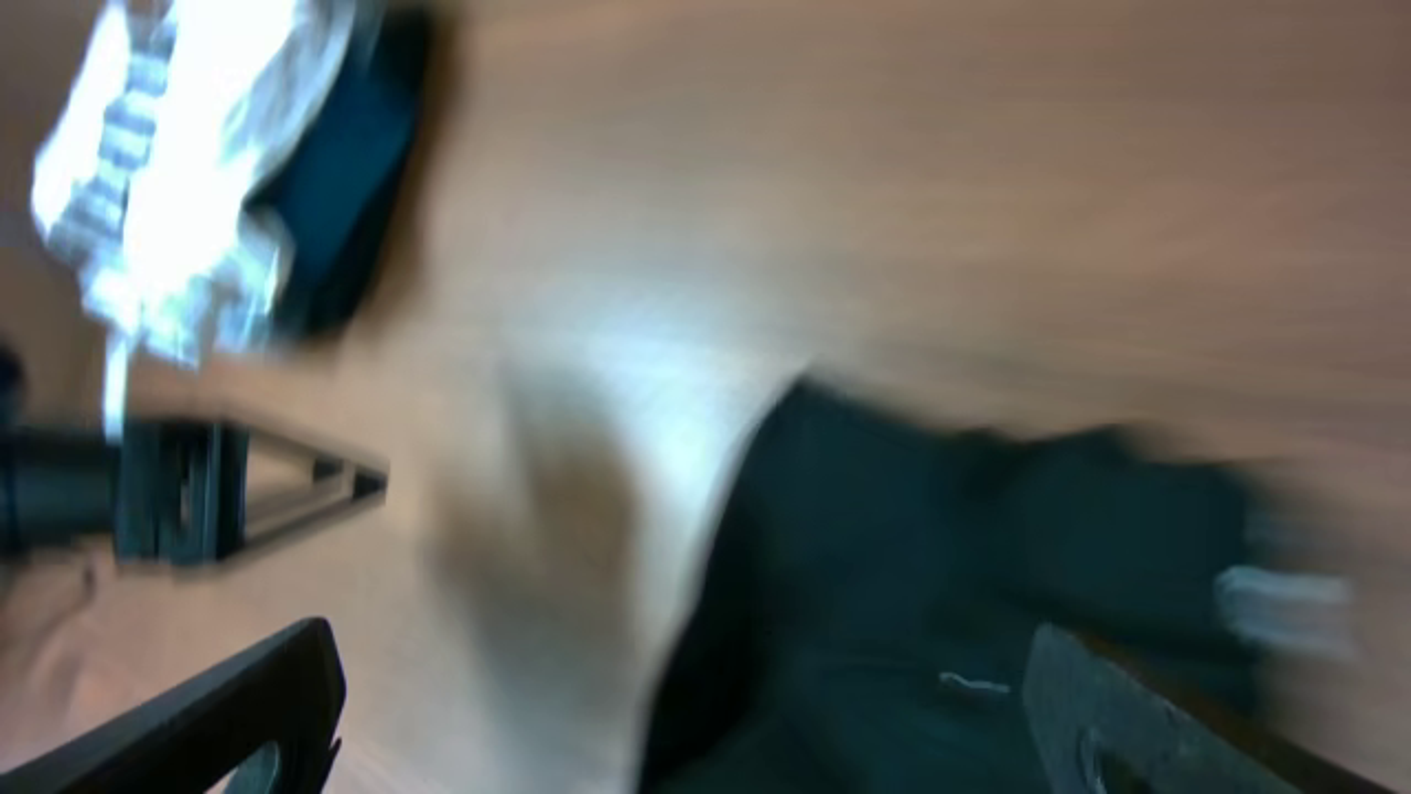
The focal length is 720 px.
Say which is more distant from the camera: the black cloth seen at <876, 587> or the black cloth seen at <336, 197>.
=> black cloth seen at <336, 197>
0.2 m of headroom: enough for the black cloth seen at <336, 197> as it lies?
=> Yep.
